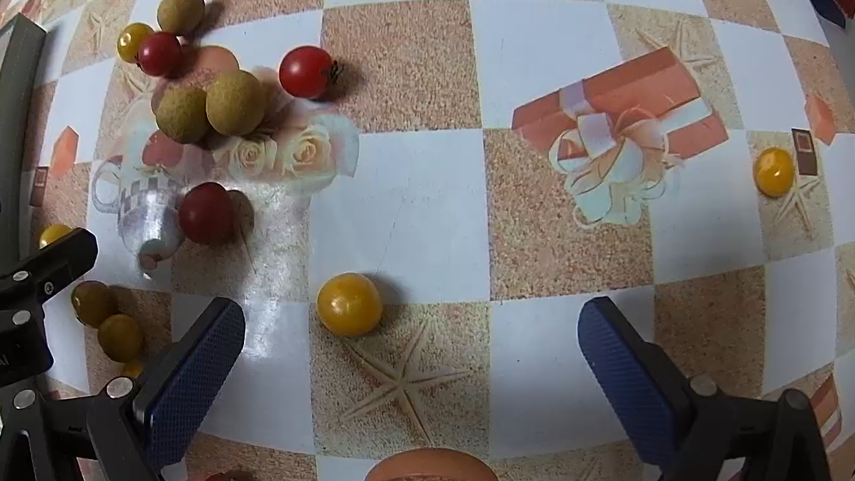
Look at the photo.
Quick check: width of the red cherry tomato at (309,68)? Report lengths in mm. 22 millimetres
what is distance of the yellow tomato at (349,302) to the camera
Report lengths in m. 0.123 metres
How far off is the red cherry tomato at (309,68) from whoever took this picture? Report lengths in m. 0.142 metres
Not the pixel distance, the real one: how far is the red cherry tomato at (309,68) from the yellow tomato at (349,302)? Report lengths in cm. 8.6 centimetres
